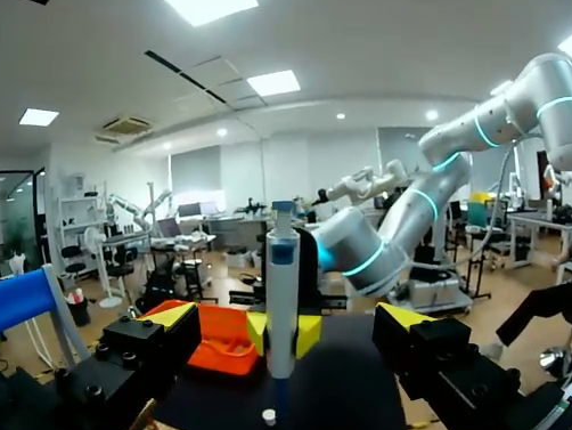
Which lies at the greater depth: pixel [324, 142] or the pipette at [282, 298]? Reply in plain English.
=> Of the pair pixel [324, 142] and the pipette at [282, 298], the one farther out is pixel [324, 142].
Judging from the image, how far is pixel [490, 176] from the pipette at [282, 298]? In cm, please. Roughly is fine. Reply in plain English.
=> The direct distance between pixel [490, 176] and the pipette at [282, 298] works out to 640 cm.
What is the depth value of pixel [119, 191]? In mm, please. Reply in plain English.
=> The z-distance from the camera to pixel [119, 191] is 4532 mm.
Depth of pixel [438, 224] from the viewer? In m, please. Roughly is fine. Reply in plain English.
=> The depth of pixel [438, 224] is 2.02 m.
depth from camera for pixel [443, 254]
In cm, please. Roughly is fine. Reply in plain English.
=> From where the picture was taken, pixel [443, 254] is about 197 cm away.
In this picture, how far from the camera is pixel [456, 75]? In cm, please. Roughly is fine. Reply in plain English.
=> Pixel [456, 75] appears at a camera distance of 227 cm.
